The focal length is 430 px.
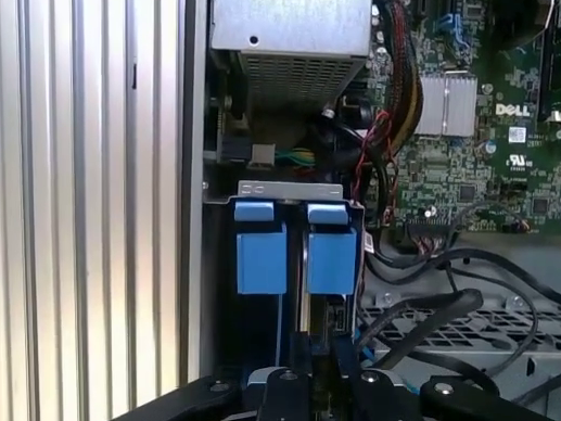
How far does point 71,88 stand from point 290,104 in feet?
0.570

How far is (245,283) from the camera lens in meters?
0.182

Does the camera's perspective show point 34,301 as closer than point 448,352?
No

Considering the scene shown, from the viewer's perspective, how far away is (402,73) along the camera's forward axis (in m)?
0.242

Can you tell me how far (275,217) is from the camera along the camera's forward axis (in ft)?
0.606

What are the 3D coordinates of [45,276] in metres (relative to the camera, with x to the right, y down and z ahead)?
(-0.183, 0.051, 0.331)

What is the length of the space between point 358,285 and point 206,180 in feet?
0.266

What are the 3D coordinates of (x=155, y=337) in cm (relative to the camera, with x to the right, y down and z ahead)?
(-9.9, 10.1, 33.8)

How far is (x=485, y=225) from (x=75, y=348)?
33.2cm

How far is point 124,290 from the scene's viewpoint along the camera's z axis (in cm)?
33.5

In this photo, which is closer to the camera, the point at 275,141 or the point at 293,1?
the point at 293,1

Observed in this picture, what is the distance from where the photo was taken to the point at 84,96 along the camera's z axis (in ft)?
1.070

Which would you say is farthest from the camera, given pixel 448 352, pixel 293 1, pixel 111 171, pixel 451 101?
pixel 111 171

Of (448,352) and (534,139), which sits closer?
(448,352)

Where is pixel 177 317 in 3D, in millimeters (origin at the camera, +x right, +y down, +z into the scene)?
(-81, 84, 338)

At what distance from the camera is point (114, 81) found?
12.89 inches

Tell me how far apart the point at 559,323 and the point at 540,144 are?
5.20 inches

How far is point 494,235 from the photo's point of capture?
1.094 ft

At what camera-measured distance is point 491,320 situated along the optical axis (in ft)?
1.001

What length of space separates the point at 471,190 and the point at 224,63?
22.1cm

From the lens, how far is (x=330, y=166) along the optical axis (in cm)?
26.7

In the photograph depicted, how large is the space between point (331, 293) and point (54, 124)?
0.260 m

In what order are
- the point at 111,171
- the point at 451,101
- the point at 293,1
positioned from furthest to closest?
the point at 111,171 > the point at 451,101 > the point at 293,1
